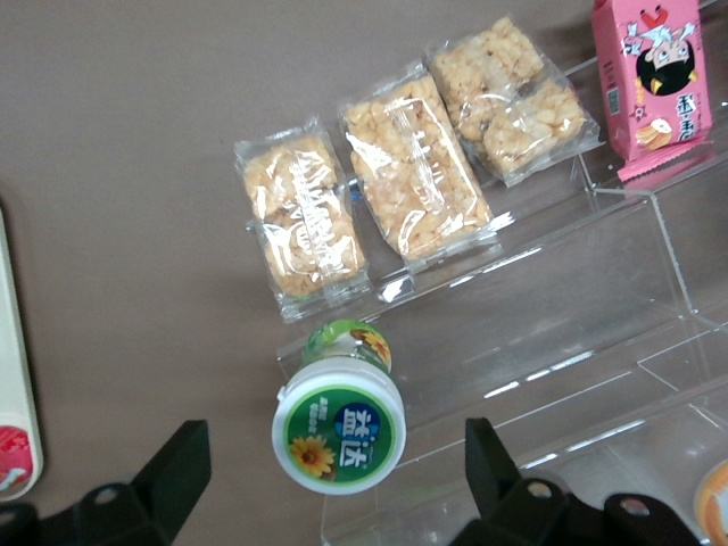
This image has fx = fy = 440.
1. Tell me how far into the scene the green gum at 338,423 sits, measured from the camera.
17.5 cm
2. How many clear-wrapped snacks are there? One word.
Three
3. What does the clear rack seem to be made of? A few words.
Transparent plastic
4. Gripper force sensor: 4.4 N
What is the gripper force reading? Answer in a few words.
4.4 N
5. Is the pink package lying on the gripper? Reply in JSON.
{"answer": "no"}
